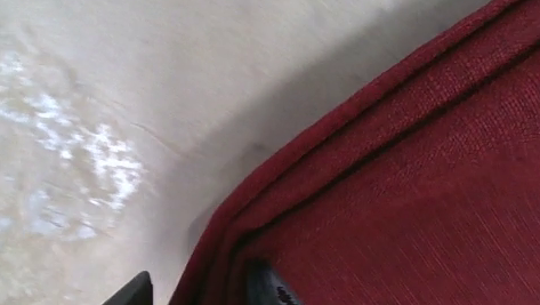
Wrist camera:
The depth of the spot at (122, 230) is 16 centimeters.
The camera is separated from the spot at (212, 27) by 14 centimeters.
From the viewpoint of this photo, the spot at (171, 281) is 17 centimeters away.
